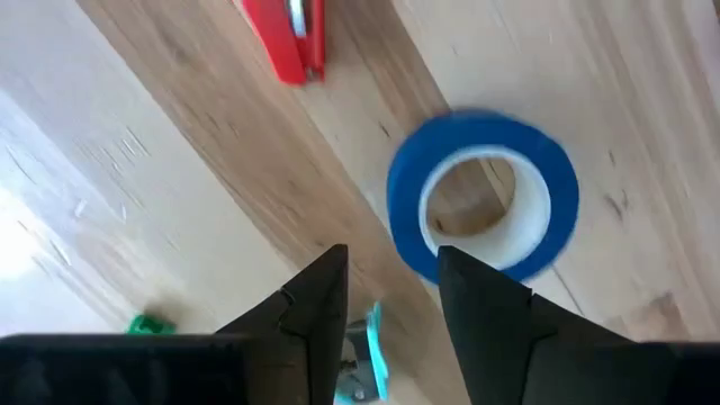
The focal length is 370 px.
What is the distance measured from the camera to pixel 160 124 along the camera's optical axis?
133 millimetres

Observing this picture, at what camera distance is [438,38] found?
123mm

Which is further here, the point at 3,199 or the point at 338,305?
the point at 3,199

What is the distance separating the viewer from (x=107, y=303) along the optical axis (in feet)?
0.522

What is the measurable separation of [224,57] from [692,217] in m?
0.189

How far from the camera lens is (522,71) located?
12.6cm

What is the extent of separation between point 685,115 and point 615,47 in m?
0.038

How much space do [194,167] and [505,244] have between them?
0.398 ft

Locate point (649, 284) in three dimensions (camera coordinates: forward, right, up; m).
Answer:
(0.154, 0.123, -0.034)

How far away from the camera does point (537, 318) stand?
64mm

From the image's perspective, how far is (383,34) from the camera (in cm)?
12.3

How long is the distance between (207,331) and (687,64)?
0.215 meters

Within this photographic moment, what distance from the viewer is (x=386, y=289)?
156 millimetres

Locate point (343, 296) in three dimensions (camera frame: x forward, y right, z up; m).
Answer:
(0.091, -0.005, -0.023)

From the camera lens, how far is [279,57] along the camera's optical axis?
10.9cm

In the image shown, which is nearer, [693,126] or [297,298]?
[297,298]

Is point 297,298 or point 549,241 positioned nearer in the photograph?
point 297,298
